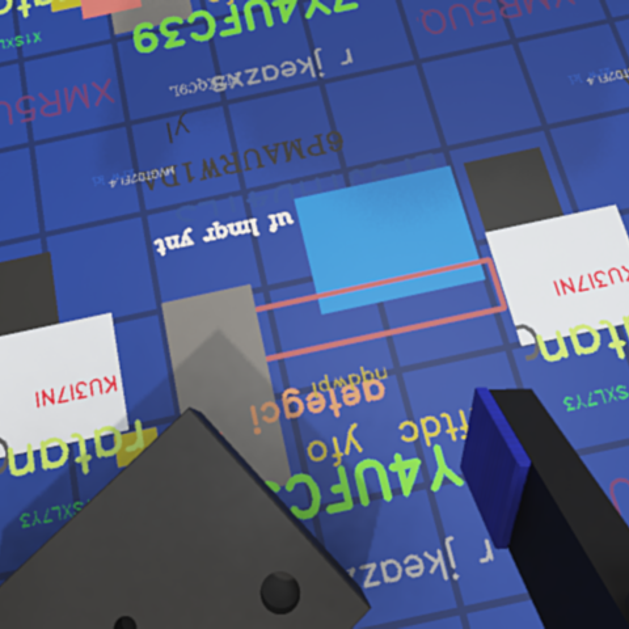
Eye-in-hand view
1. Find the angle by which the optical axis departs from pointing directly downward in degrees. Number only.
13
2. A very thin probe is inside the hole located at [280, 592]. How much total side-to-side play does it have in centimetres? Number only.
1
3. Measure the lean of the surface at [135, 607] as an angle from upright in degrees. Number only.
90
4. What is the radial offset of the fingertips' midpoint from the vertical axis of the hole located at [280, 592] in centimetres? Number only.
4
